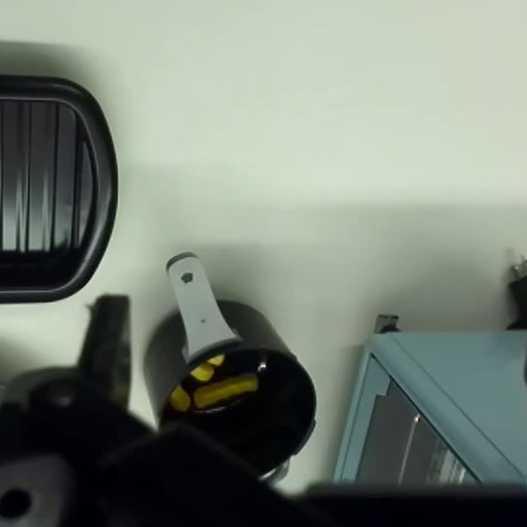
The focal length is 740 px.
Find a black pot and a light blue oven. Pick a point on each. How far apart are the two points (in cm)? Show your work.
Black pot: pixel (229, 383), depth ≈ 51.9 cm
Light blue oven: pixel (448, 418), depth ≈ 47.9 cm
Offset in the image plane ≈ 14.1 cm
Depth offset = 51.9 − 47.9 = 4.0 cm
Distance = √(offset in the image plane² + depth offset²) = √(14.1² + 4.0²) = 14.7 cm
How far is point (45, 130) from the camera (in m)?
0.48
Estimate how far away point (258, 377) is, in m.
0.53
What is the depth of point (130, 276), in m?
0.54
